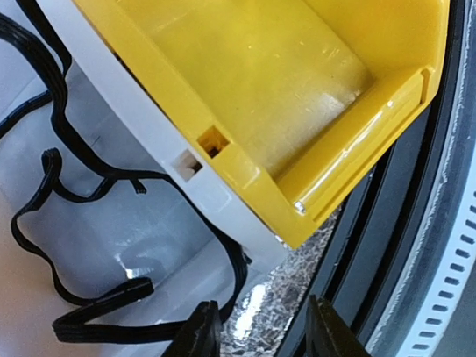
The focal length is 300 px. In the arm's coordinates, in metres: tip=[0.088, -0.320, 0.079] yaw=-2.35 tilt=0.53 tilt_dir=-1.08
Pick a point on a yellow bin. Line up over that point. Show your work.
Yellow bin: pixel (290, 56)
Going straight down, the gripper lands at: (252, 286)
Gap right in the picture ~ 0.028 m
Gap up in the picture ~ 0.115 m
Picture right, in the arm's axes = (cos(yaw), sin(yaw)) = (cos(-2.35), sin(-2.35)) = (-0.703, -0.711)
Picture up, in the arm's axes = (-sin(yaw), cos(yaw)) = (0.711, -0.703)
Move = gap right * picture right + gap up * picture up = 0.028 * (-0.703, -0.711) + 0.115 * (0.711, -0.703) = (0.062, -0.101) m
Target = tip + move = (0.088, -0.320) + (0.062, -0.101) = (0.150, -0.421) m
Length of the move = sqrt(0.062**2 + (-0.101)**2) = 0.119 m
Lined up before the move (within 0.02 m)? 0.119 >= 0.02, so no
